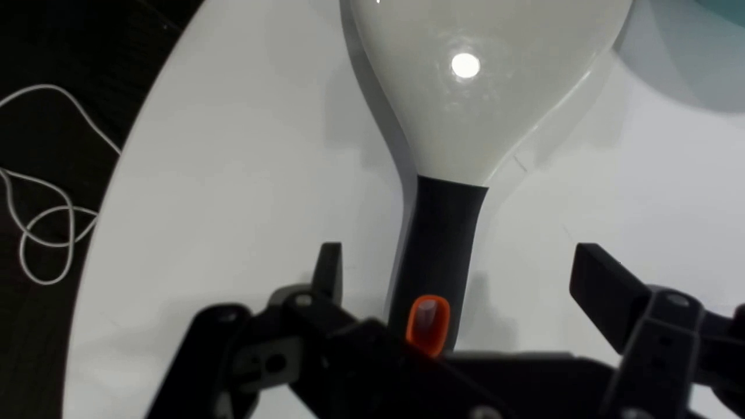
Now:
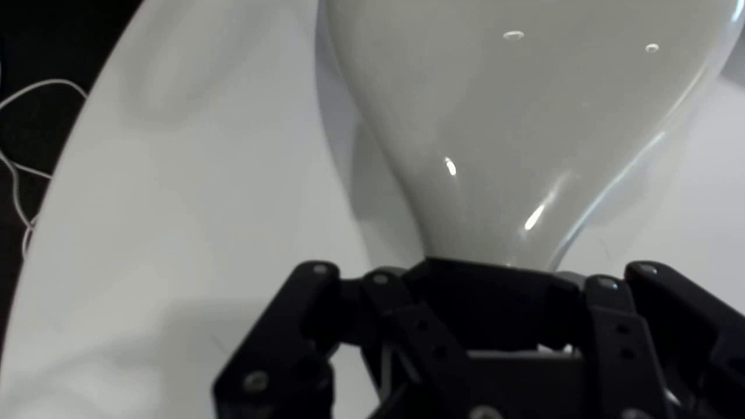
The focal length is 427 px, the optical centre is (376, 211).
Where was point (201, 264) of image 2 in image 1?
[236, 260]
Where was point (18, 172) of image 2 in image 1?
[11, 179]
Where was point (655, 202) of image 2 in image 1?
[606, 190]
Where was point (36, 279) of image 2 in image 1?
[98, 280]
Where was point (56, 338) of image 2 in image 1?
[117, 328]
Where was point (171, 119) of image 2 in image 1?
[205, 140]
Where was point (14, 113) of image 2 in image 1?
[3, 120]
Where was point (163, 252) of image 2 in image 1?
[204, 252]
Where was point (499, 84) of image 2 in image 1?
[476, 103]
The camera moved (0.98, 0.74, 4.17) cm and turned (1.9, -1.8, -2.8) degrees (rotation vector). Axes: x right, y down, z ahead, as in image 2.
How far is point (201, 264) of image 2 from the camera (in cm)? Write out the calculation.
In image 1: (236, 260)
Lens distortion: small
Without the rotation = (236, 260) rotated by (-1.9, 1.8, 2.8) degrees = (248, 267)
Shift in x = 248 − 201 = 47 px
Pixels from centre = 248 − 376 = -128 px
Depth = (focal length × move right − pixels from centre × move ahead) ÷ shift = (427 × 0.98 − (-128) × 4.17) ÷ 47 = (418.46 − (-533.76)) ÷ 47 = 952.22 ÷ 47 = 20.3 cm
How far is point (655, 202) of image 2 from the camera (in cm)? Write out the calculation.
In image 1: (606, 190)
Lens distortion: small
Without the rotation = (606, 190) rotated by (-1.9, 1.8, 2.8) degrees = (624, 216)
Shift in x = 624 − 655 = -31 px
Pixels from centre = 624 − 376 = 248 px
Depth = (focal length × move right − pixels from centre × move ahead) ÷ shift = (427 × 0.98 − 248 × 4.17) ÷ (-31) = (418.46 − 1034.16) ÷ (-31) = -615.7 ÷ (-31) = 19.9 cm
